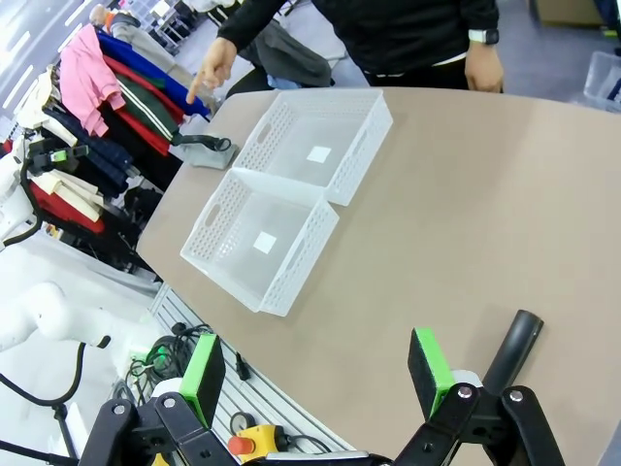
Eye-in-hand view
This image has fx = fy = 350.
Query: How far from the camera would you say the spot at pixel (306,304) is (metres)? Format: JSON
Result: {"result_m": 0.561}
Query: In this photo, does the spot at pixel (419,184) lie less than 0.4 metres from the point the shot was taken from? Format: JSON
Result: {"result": false}
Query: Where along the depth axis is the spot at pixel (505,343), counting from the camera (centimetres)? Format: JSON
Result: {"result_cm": 32.6}
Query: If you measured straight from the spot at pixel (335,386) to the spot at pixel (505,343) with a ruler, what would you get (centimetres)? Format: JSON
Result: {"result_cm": 24.4}
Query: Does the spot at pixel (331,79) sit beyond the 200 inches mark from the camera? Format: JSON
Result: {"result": false}
